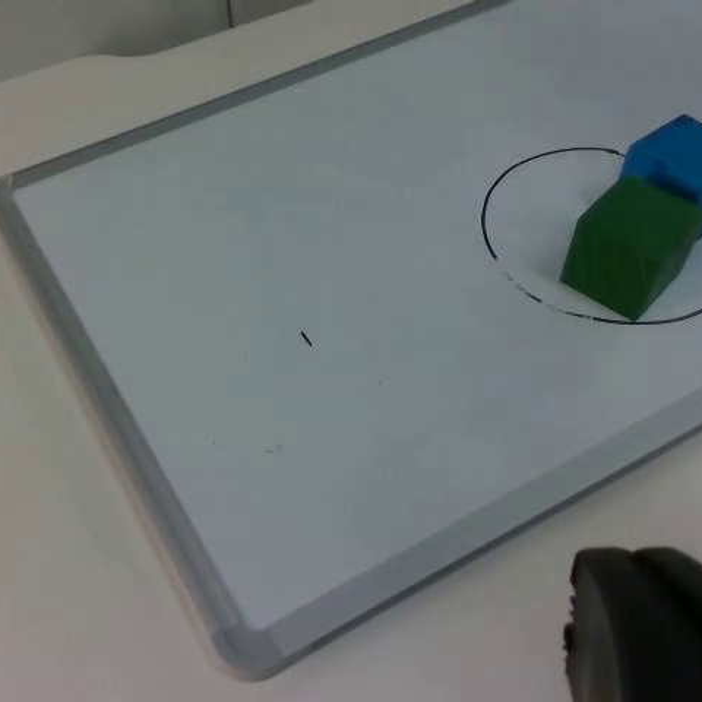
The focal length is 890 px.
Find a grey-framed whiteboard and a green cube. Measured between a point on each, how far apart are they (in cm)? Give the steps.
Grey-framed whiteboard: at (347, 386), depth ≈ 48.2 cm
Green cube: at (635, 237), depth ≈ 47.0 cm
Offset across the image ≈ 16.8 cm
Depth offset = 48.2 − 47.0 = 1.2 cm
Straight-line distance = √(offset across the image² + depth offset²) = √(16.8² + 1.2²) = 16.8 cm
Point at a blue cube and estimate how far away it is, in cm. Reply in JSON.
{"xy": [688, 160], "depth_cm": 50.1}
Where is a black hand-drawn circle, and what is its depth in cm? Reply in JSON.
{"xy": [574, 149], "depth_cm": 59.6}
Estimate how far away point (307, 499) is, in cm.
43.9
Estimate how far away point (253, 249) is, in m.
0.554
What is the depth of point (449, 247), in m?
0.545
